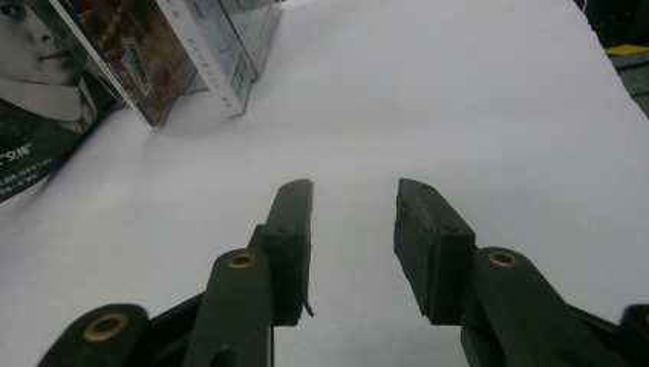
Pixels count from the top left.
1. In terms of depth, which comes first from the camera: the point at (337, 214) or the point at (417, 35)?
the point at (337, 214)
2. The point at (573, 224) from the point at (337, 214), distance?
0.116 m
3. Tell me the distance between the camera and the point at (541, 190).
0.167 m
